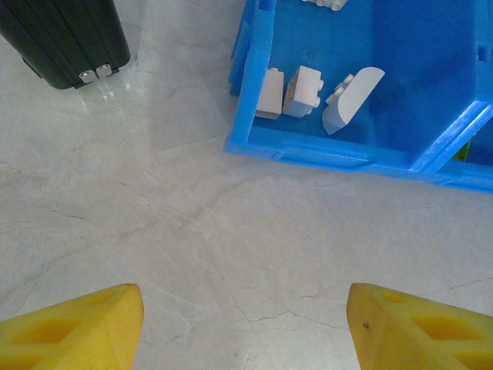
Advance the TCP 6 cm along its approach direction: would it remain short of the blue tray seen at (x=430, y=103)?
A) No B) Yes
B
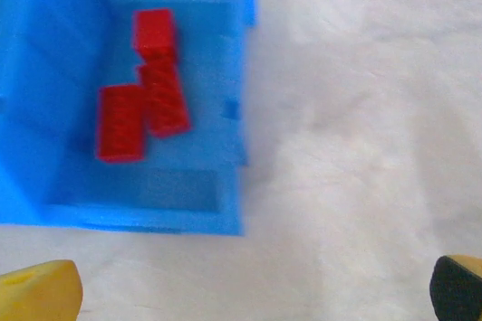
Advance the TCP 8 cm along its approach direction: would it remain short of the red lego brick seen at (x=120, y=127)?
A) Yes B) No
A
